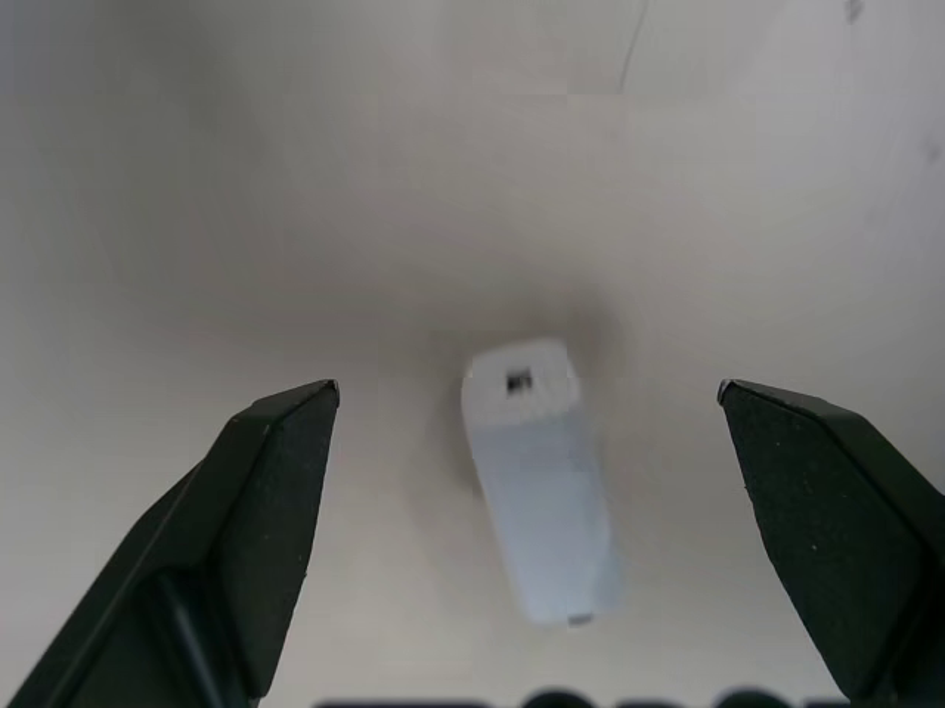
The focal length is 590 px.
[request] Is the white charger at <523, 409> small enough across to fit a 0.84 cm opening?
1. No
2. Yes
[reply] 1
